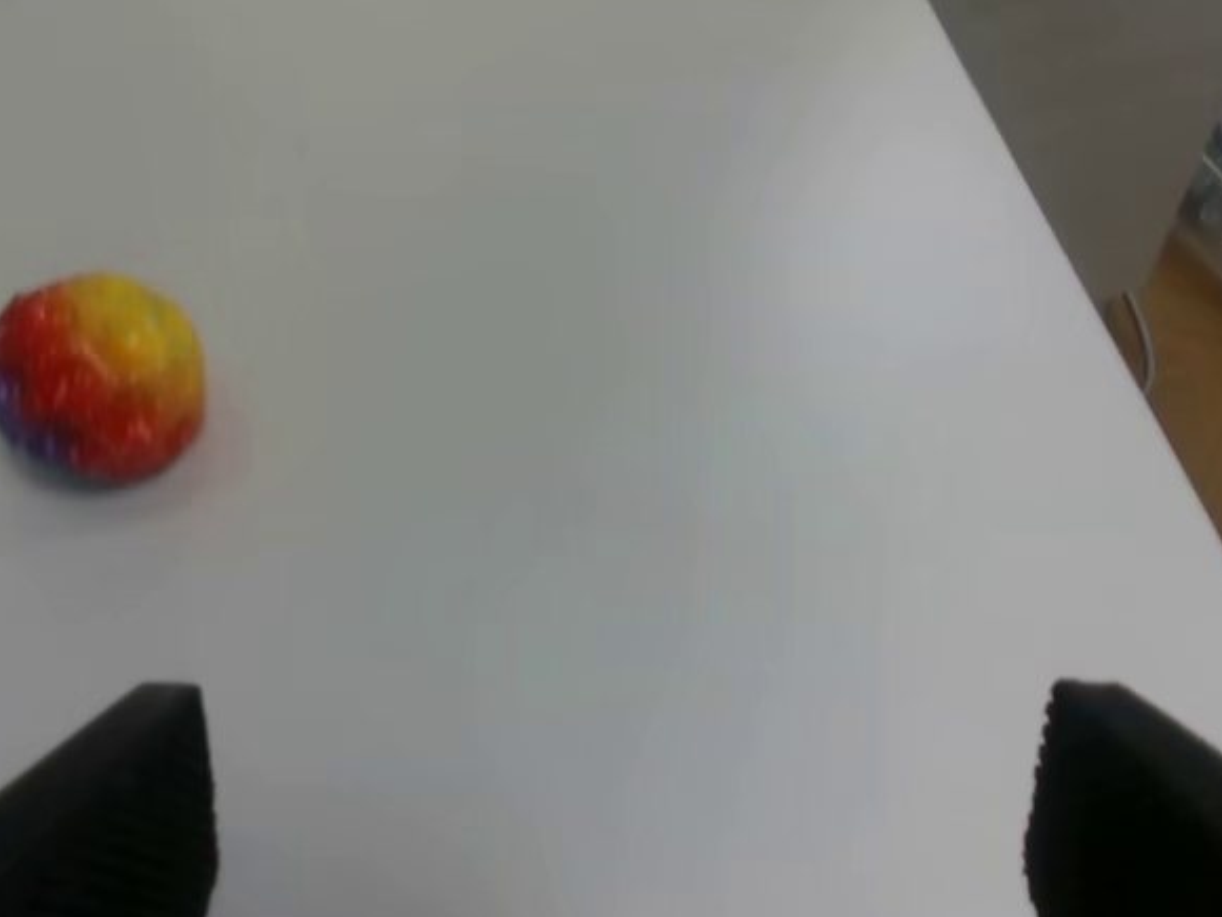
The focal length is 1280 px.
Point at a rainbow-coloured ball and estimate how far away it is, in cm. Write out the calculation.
Position in the image: (93, 361)
Edge pixels: (92, 275), (92, 481)
Size in the image = 481 − 275 = 206 px
Real size ≈ 6.3 cm
Distance = focal length × real size ÷ size in the image = 1280 × 6.3 ÷ 206 = 39.1 cm
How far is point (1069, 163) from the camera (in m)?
1.03
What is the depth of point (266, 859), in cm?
35.1
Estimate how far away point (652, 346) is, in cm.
43.9
